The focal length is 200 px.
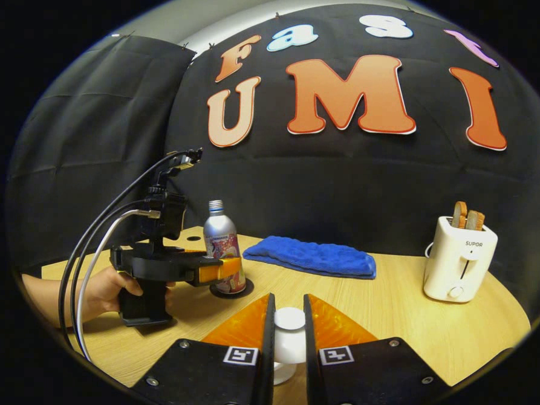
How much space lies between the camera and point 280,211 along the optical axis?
2.034 ft

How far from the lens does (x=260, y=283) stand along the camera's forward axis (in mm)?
385

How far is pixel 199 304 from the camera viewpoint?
0.962ft

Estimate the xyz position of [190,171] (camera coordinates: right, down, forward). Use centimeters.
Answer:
(-36.3, -16.0, 82.7)

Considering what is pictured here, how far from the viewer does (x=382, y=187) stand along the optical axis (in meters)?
0.439

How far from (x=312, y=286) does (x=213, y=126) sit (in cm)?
72.9

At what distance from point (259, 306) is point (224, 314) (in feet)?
0.687

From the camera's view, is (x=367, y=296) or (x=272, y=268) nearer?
(x=367, y=296)

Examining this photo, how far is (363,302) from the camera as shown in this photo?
0.942 ft

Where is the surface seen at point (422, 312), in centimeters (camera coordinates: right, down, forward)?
(26.8, 22.2, 20.9)

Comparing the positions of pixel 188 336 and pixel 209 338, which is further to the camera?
pixel 188 336

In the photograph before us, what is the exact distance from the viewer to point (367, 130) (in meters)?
0.419

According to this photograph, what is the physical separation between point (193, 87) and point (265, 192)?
2.559 ft

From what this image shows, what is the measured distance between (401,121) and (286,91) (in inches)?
14.17

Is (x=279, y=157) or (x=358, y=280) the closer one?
(x=358, y=280)

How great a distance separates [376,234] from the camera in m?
0.476

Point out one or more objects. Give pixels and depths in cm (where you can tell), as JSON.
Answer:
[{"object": "white toaster", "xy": [458, 265]}, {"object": "wooden table", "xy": [412, 317], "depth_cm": 20.7}, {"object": "bottle", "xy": [222, 244], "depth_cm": 30.3}, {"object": "white teacup lid", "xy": [289, 323], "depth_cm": 10.1}, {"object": "blue cloth", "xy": [312, 256], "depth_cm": 46.1}, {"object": "coaster", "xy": [247, 290], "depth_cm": 35.3}]

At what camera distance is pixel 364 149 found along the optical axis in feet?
1.447
